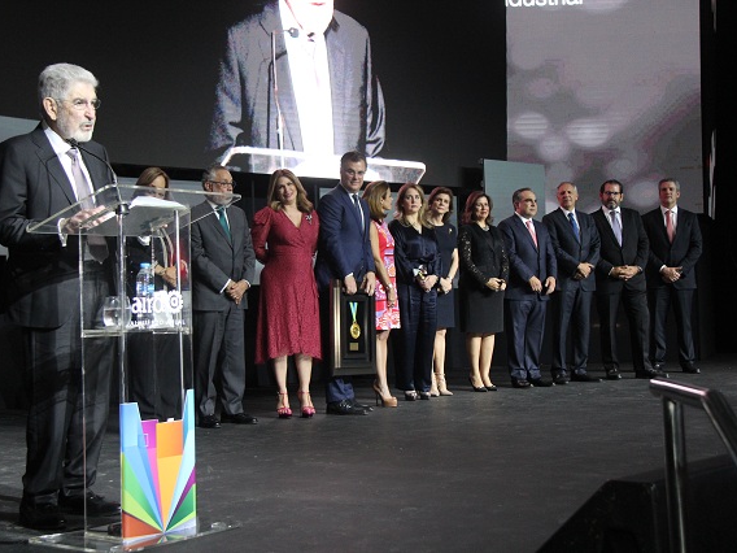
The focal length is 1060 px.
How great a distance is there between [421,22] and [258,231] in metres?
3.94

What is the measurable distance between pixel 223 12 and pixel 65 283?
4.98 m

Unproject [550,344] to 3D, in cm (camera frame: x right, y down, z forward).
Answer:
(183, 68, 1067)

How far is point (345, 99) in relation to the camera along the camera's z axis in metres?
8.83

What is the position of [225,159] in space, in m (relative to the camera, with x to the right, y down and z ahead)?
(-1.07, -0.87, 7.87)

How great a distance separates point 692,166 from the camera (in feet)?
34.9

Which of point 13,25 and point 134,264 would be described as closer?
point 134,264

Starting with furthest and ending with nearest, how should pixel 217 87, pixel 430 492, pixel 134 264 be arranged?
pixel 217 87
pixel 430 492
pixel 134 264

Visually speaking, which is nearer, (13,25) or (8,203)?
(8,203)

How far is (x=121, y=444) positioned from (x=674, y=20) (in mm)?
9018

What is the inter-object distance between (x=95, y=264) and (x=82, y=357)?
0.95ft

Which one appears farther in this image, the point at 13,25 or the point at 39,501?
the point at 13,25

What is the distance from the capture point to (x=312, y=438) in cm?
536

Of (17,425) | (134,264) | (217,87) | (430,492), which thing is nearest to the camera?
(134,264)

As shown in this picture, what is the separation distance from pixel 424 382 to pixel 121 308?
4.33 metres

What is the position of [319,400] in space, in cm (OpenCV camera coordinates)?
(-34, 87, 741)

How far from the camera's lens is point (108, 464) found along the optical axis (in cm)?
315

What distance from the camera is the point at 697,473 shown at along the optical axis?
6.73 ft

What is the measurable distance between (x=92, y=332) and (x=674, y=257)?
6.71 meters

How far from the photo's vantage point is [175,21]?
7.68m

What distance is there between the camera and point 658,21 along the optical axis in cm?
1072

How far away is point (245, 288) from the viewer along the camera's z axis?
636 centimetres

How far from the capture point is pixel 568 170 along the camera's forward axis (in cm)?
1069
